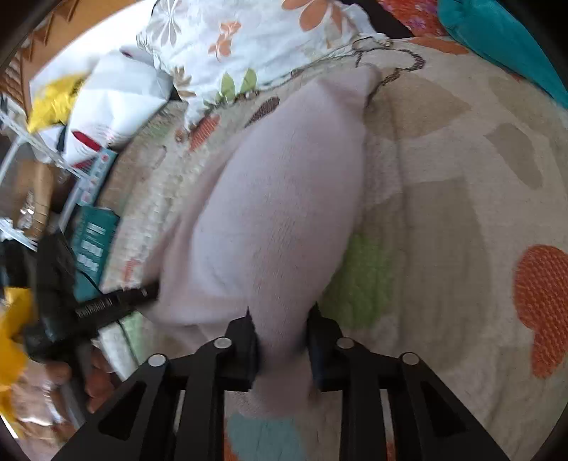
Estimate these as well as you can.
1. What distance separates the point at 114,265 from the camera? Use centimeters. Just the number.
38.3
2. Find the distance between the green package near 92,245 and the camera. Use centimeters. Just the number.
40.9
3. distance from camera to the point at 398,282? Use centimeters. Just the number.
11.7
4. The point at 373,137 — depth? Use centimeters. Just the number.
15.6
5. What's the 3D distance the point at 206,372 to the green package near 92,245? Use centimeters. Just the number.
57.7
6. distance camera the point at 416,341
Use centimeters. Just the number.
9.8
